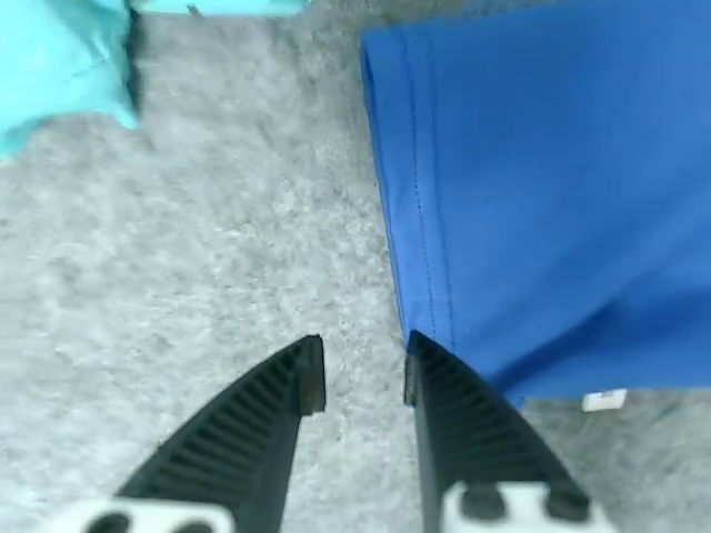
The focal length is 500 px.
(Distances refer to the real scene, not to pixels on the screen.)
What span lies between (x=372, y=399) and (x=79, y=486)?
0.137 metres

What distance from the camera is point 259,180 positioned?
17.6cm

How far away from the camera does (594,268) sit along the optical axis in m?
0.176

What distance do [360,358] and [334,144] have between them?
3.34 inches

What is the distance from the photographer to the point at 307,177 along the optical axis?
17.6 centimetres

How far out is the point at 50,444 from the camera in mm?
215

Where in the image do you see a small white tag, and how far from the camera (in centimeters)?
[604, 400], 20.9 centimeters

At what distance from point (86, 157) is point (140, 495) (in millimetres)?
134

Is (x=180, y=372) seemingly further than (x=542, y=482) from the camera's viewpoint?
Yes

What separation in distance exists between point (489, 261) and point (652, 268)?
5.7 centimetres

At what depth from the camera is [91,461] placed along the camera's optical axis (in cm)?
21.8

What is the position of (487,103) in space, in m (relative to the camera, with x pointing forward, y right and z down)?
(0.159, 0.042, -0.052)

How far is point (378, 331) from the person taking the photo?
19.8 centimetres

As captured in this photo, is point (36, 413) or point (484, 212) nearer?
point (484, 212)

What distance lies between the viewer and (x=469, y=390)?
0.106 metres

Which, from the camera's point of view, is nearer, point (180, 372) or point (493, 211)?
point (493, 211)

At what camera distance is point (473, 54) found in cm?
15.4

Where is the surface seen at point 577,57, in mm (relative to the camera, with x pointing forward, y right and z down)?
(155, 69, -65)
